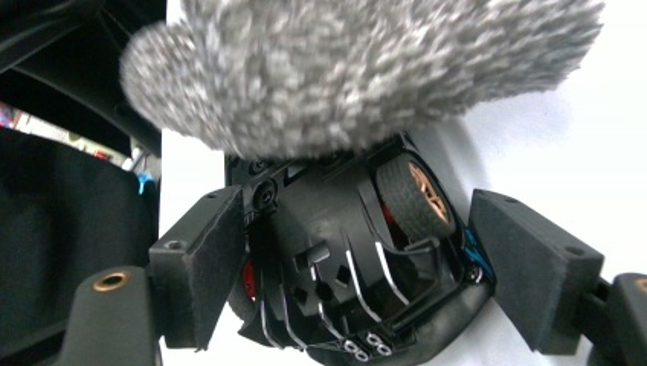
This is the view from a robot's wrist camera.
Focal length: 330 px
> Which of the point at (20, 138) and the point at (147, 93) is the camera farther from? Answer in a sentence.
Out of the point at (20, 138) and the point at (147, 93), the one further from the camera is the point at (20, 138).
> From this vantage point, how far off is the point at (296, 220)? No need to be exact. Answer in a sentence.
In this image, the depth of the point at (296, 220) is roughly 3 inches.
> Is it more than 2 inches from the camera to the point at (402, 349)? Answer yes or no.
Yes.
> please estimate depth for the point at (409, 299)
No need to be exact. Answer in a sentence.
The depth of the point at (409, 299) is 3 inches.
